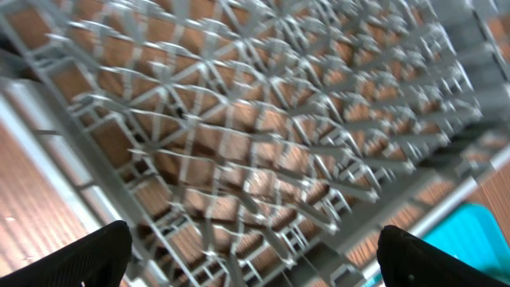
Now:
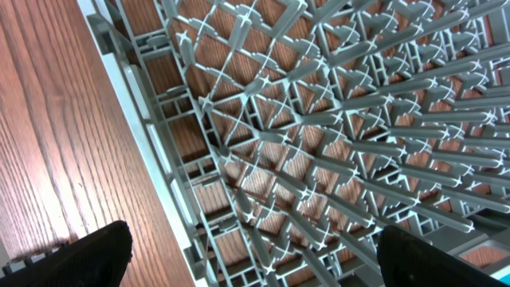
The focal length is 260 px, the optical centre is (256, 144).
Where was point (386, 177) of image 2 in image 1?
[329, 138]
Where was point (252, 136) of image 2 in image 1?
[180, 127]
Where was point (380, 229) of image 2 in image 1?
[337, 191]
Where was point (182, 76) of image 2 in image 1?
[91, 82]
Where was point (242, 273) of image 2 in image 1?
[204, 267]
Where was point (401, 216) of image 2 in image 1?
[353, 173]
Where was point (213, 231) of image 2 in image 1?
[163, 231]
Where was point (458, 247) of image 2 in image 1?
[412, 189]
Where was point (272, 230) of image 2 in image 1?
[229, 217]
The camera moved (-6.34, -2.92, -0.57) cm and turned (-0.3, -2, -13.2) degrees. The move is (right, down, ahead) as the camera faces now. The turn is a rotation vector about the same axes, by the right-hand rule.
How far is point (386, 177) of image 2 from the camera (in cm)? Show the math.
Match in image 1: (329, 138)
Lens distortion: small
With the camera's turn undone = (329, 138) rotated by (0.3, 2, 13.2) degrees = (338, 155)
Parallax in x = 338 - 386 = -48 px
Pixels from centre = 338 - 256 = 82 px
Depth = (focal length * move right - pixels from centre * move ahead) / parallax = (260 * (-6.34) - 82 * (-0.57)) / (-48) = (-1648.4 - (-46.74)) / (-48) = -1601.66 / (-48) = 33.4 cm
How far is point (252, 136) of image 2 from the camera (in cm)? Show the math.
Match in image 1: (180, 127)
Lens distortion: small
With the camera's turn undone = (180, 127) rotated by (0.3, 2, 13.2) degrees = (196, 110)
Parallax in x = 196 - 252 = -56 px
Pixels from centre = 196 - 256 = -60 px
Depth = (focal length * move right - pixels from centre * move ahead) / parallax = (260 * (-6.34) - (-60) * (-0.57)) / (-56) = (-1648.4 - 34.2) / (-56) = -1682.6 / (-56) = 30.0 cm
